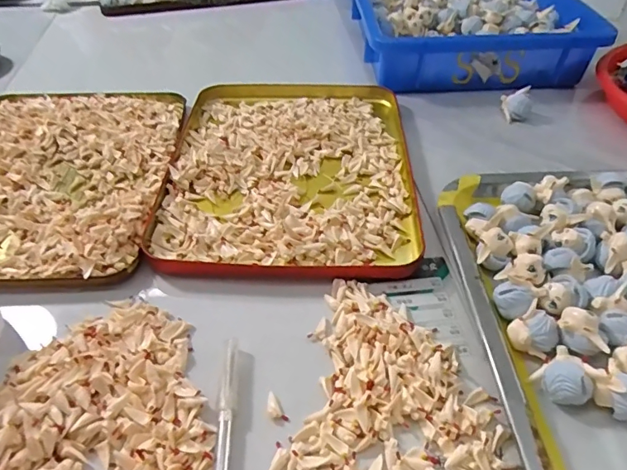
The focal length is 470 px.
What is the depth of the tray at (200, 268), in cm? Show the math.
Endpoints: (142, 233), (424, 233)
True size ≈ 24.7 cm
Size in the image = 424 − 142 = 282 px
Distance = focal length × true size ÷ size in the image = 470 × 24.7 ÷ 282 = 41.2 cm
